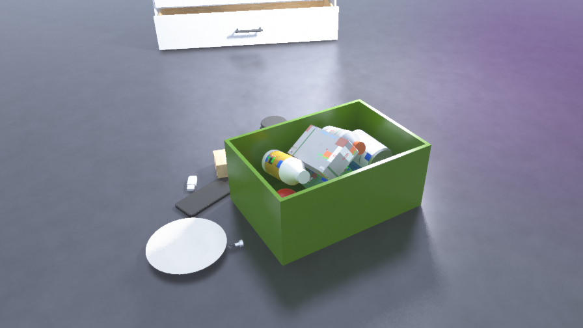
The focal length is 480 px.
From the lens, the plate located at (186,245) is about 105.0 cm away.
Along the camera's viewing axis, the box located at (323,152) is 103.4 cm out.
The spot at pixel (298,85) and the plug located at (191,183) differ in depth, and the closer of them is the plug located at (191,183).
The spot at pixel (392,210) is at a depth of 110.7 cm.
